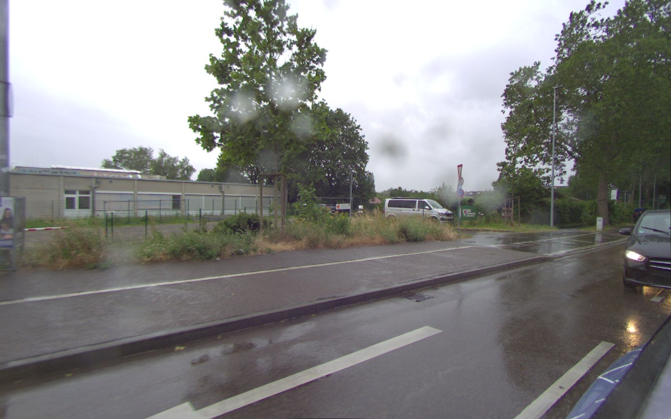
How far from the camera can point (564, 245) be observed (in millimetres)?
13898

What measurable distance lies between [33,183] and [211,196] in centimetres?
1612

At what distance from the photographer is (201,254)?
25.3ft

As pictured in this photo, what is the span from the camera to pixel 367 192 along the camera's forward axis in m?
48.9

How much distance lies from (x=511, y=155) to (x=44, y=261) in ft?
79.9

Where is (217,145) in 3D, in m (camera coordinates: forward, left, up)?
(10.28, 3.36, 1.71)

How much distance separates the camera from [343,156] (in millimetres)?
44856

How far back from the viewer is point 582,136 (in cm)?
3096

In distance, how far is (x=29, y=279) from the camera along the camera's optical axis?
214 inches

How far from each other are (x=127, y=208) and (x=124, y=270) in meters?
33.1

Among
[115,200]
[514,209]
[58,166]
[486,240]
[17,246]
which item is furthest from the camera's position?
[58,166]

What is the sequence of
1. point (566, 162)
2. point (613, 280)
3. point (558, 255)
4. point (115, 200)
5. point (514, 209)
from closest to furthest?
point (613, 280), point (558, 255), point (514, 209), point (566, 162), point (115, 200)

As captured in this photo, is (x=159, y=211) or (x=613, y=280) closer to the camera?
(x=613, y=280)

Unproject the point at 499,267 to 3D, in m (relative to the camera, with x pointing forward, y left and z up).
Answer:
(8.64, -4.19, -1.48)

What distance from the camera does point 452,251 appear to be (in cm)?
1025

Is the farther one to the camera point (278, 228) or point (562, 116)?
point (562, 116)

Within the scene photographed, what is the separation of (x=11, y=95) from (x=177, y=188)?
112 feet

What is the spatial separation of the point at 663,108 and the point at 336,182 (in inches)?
1267

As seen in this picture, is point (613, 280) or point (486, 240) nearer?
point (613, 280)

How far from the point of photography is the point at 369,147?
4921cm

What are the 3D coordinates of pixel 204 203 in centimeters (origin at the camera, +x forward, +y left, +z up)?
(4060, 1482, 22)

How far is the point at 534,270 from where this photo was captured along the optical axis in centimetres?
853

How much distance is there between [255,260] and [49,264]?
3729mm
